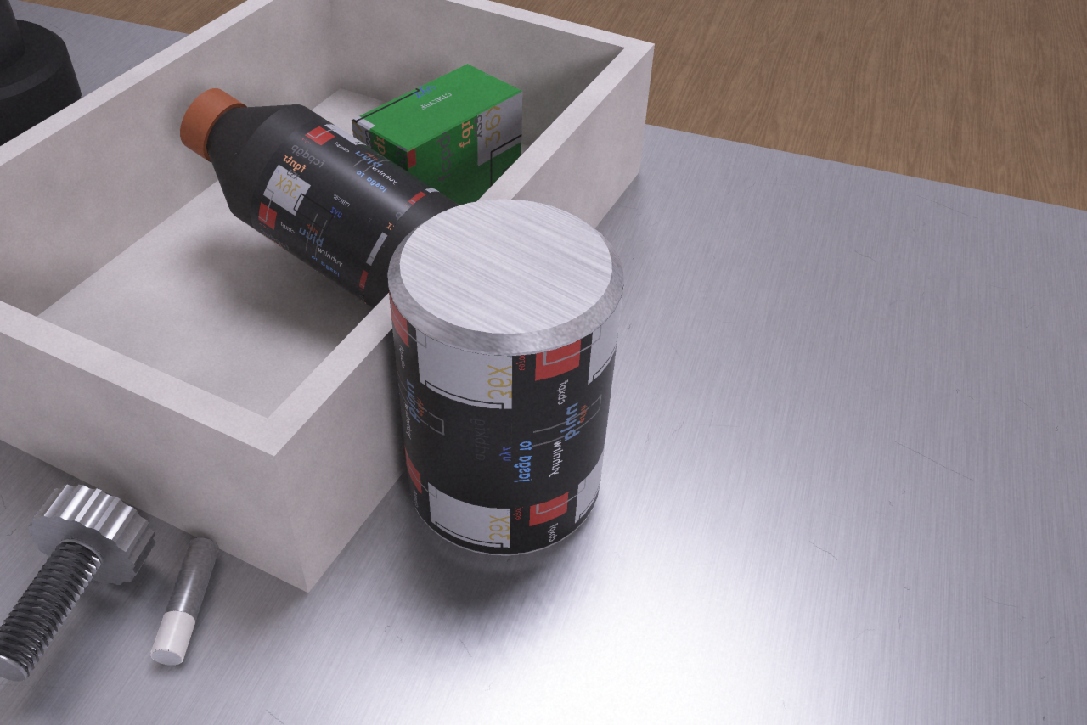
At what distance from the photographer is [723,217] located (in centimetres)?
51.1

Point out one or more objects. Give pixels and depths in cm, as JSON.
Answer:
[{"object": "bolt", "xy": [78, 555], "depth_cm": 32.4}, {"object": "can", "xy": [504, 370], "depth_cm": 28.7}]

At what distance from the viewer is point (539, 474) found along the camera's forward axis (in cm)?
32.5

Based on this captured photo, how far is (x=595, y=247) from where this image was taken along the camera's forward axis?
312 millimetres

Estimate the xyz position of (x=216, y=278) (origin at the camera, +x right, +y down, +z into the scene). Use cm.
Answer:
(-15.3, -4.0, 45.9)

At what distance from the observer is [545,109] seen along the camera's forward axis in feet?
1.73

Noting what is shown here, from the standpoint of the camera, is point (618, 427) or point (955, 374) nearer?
point (618, 427)

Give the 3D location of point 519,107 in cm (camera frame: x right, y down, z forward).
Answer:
(-1.2, -12.3, 47.5)

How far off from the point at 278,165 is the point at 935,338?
0.30 metres

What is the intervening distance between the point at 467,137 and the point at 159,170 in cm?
15.2

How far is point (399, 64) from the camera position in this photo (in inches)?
21.81

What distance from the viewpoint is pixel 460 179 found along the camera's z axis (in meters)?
0.47

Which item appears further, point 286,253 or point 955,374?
point 286,253

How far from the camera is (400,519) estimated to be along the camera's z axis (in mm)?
369

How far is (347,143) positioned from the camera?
1.361ft

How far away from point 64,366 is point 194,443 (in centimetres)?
5.2
